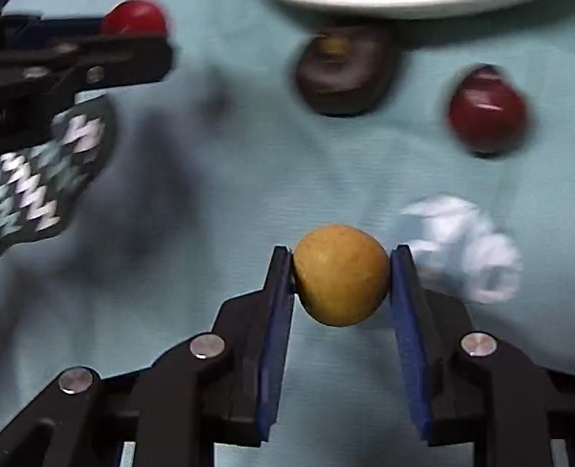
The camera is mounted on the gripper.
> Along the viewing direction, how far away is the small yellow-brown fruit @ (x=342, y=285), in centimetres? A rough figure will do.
approx. 11 cm
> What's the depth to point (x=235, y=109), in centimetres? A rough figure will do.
approx. 20 cm
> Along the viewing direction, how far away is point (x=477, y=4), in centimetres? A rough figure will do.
approx. 14 cm
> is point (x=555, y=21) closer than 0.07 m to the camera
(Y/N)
N
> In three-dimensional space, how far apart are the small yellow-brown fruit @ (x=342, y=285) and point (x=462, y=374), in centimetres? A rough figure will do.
approx. 4 cm
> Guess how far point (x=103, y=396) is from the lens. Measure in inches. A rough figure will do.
approx. 3 in
